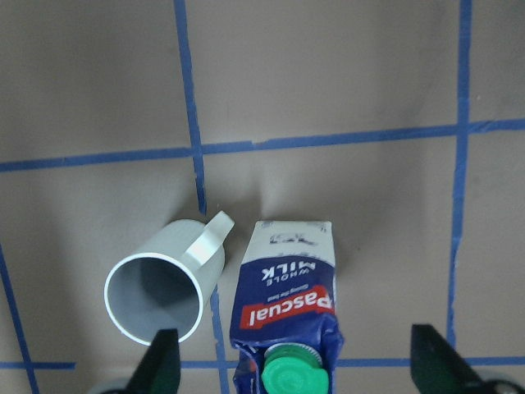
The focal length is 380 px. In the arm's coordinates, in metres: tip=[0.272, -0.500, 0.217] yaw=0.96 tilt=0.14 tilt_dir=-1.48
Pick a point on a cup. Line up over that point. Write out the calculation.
Cup: at (159, 287)
Going straight down, the gripper lands at: (299, 249)
Error right in the picture ≈ -0.135 m
Error up in the picture ≈ -0.065 m
Picture right, in the arm's axes = (cos(yaw), sin(yaw)) = (cos(0.96), sin(0.96)) = (0.574, 0.819)
Picture up, in the arm's axes = (-sin(yaw), cos(yaw)) = (-0.819, 0.574)
Move = error right × picture right + error up × picture up = -0.135 × (0.574, 0.819) + (-0.065) × (-0.819, 0.574) = (-0.024, -0.148) m
Goal = tip + move = (0.272, -0.500) + (-0.024, -0.148) = (0.248, -0.648) m
Distance to move = √((-0.024)² + (-0.148)²) = 0.150 m
Lined up before the move (within 0.02 m)? 0.150 ≥ 0.02, so no
